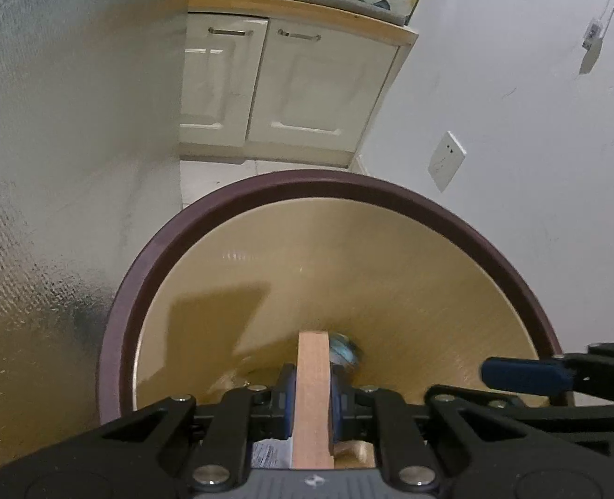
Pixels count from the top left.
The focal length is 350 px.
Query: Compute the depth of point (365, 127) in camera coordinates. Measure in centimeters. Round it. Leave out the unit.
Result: 102
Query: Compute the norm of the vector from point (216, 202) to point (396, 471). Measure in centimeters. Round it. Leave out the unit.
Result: 14
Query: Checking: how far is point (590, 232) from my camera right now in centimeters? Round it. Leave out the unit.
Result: 36
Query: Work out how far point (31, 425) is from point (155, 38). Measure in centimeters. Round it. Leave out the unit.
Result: 46
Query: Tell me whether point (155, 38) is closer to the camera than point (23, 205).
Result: no
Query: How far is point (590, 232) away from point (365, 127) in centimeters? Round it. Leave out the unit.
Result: 77
